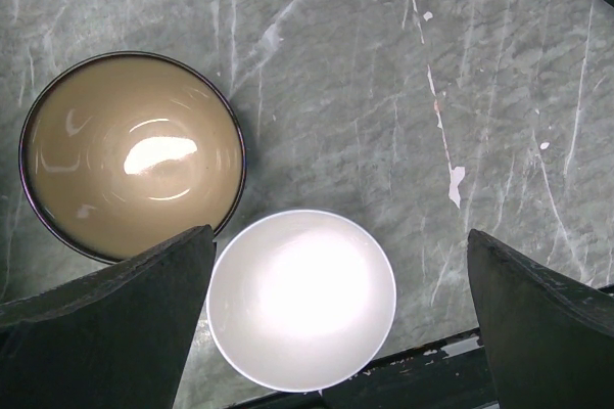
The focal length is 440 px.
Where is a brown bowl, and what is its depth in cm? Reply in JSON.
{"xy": [132, 153], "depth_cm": 29.7}
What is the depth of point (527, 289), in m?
0.10
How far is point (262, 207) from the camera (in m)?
0.33
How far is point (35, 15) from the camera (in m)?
0.30
